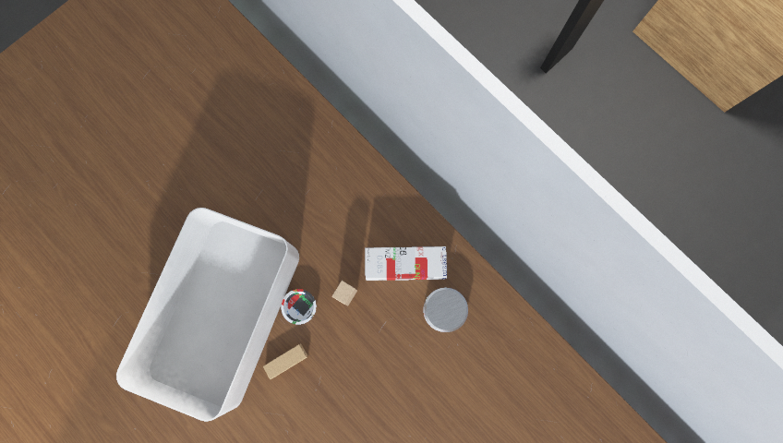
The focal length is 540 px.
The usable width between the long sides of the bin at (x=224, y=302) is 7.5 in.
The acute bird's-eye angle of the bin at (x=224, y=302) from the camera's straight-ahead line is 21°.
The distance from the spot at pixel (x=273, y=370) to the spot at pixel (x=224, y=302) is 6.7 in.
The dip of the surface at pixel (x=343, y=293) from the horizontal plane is 0°.
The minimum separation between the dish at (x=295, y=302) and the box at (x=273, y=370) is 1.5 in.
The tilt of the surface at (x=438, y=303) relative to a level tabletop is 0°.
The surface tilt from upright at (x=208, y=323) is 90°.
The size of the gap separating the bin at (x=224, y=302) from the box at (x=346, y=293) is 3.9 in.
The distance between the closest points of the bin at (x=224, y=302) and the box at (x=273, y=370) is 0.7 in.
